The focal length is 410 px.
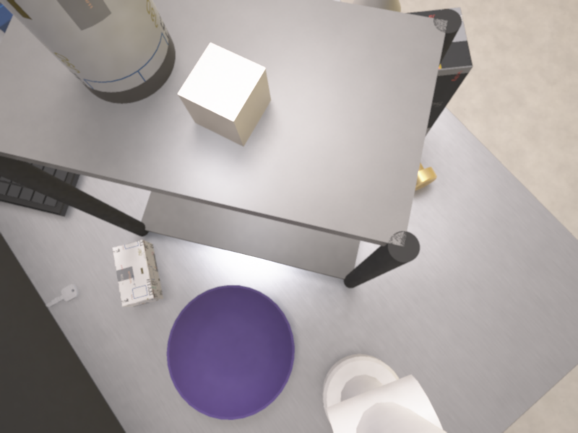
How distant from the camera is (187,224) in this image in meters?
0.558

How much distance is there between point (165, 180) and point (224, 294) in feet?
0.967

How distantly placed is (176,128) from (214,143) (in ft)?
0.090

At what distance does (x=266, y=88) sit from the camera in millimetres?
247

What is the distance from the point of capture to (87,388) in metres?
0.906

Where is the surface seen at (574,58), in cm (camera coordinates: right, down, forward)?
(105.2, -58.4, 150.8)

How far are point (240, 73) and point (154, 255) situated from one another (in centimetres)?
38.9

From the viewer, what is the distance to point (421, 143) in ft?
0.835

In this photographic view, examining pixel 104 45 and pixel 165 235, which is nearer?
pixel 104 45

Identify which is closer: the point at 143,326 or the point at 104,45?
the point at 104,45

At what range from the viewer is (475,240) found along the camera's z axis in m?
0.548

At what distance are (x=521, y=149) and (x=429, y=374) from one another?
47.58 inches

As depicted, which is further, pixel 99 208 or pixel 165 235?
pixel 165 235

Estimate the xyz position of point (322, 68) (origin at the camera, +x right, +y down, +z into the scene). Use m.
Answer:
(0.022, -0.098, 0.269)

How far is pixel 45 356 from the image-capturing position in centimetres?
85.7

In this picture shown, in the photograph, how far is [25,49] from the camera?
0.283 m

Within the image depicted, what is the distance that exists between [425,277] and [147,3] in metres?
0.453

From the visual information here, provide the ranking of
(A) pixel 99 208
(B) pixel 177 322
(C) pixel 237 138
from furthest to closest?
1. (B) pixel 177 322
2. (A) pixel 99 208
3. (C) pixel 237 138

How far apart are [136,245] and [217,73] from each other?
0.357 m

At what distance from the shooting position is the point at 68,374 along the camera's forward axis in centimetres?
88.3

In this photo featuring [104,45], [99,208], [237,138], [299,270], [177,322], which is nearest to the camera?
[104,45]

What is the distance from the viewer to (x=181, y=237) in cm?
55.4

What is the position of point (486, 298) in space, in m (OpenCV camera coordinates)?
(0.256, 0.106, 0.531)
